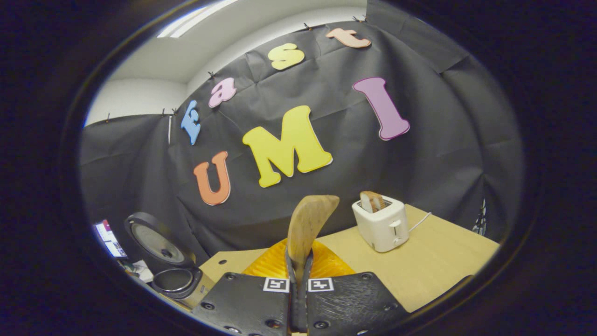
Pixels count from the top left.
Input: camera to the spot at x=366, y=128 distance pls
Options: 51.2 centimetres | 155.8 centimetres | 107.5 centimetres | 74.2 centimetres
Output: 51.2 centimetres
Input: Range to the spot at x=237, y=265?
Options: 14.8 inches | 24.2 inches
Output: 24.2 inches
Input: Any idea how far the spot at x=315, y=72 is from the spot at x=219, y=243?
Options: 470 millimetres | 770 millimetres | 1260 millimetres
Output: 1260 millimetres
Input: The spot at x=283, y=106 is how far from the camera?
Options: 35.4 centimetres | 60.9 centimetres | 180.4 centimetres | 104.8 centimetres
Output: 60.9 centimetres
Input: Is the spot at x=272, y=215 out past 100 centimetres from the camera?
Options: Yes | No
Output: No
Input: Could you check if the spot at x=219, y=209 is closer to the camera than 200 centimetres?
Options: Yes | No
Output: Yes
